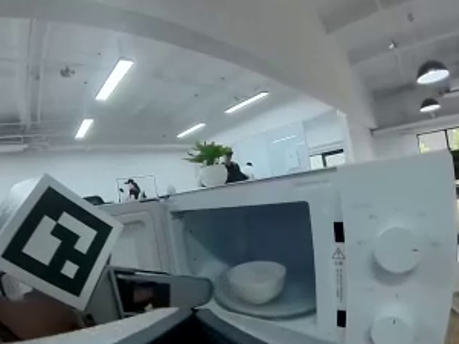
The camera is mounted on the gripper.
how wide the white bowl is?
1. 18 cm 2. 9 cm 3. 36 cm 4. 70 cm
=> 2
Tell me which of the white microwave and the white bowl is more distant from the lens.
1. the white bowl 2. the white microwave
=> 1
What's the spatial distance between the white bowl at (256,280) and the white microwave at (394,256)?
1. 12 cm 2. 26 cm
=> 2
